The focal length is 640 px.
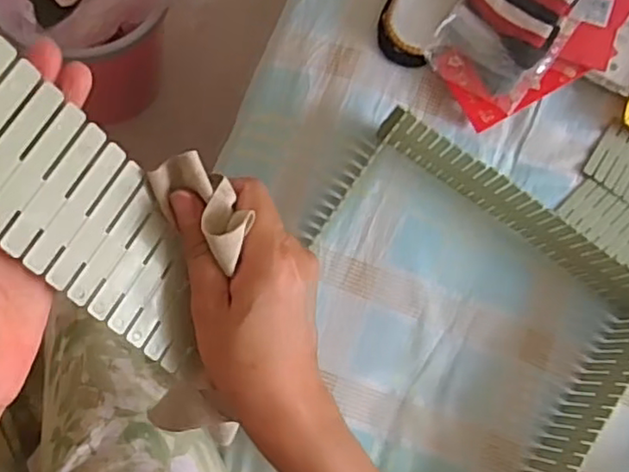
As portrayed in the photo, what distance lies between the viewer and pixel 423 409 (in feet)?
1.971

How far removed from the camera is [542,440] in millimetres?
614

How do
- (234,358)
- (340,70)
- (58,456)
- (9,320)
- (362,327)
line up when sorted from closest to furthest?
1. (9,320)
2. (234,358)
3. (58,456)
4. (362,327)
5. (340,70)

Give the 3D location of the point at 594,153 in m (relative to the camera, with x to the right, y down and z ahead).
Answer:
(0.277, -0.079, 0.689)

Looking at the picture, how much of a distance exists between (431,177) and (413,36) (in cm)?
13.6

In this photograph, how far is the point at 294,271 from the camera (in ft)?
1.014

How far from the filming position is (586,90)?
0.677 metres

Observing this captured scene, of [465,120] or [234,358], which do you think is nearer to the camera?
[234,358]

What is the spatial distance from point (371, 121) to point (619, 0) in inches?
10.55

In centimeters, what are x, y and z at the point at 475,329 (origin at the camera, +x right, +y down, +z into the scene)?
(15.2, 9.2, 62.3)

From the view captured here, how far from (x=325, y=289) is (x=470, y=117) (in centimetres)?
22.1

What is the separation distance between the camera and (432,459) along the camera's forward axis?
595mm

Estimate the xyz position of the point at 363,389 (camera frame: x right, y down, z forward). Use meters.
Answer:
(0.044, 0.146, 0.592)

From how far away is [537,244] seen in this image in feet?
2.118

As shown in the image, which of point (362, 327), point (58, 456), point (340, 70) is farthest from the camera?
point (340, 70)

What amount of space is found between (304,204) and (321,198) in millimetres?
17

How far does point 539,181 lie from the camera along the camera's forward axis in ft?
2.214

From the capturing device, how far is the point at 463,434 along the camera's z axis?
604 mm

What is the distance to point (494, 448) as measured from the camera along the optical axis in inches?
23.94

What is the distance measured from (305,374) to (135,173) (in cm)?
13.0

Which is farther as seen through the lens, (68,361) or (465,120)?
(465,120)

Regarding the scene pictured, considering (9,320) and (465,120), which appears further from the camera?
(465,120)

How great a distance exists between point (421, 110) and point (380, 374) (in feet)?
0.861
